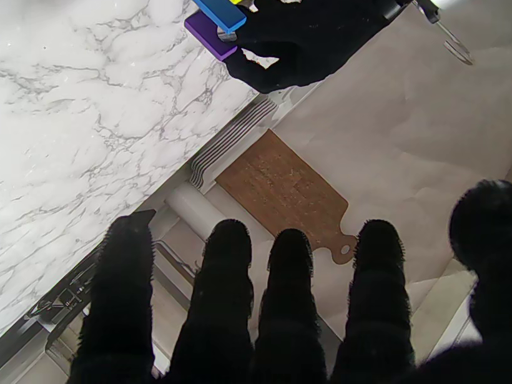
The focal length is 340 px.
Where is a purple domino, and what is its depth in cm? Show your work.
Location: (208, 34)
Opposite edges: (190, 16), (230, 55)
Span in pixels = sqrt((230 - 190)^2 + (55 - 16)^2) = 56 px
Real span ≈ 4.4 cm
Distance from the camera = focal length * real span / span in pixels = 340 * 4.4 / 56 = 26.7 cm
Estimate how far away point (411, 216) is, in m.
0.74
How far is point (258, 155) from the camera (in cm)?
74.7
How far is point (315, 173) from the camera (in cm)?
75.1
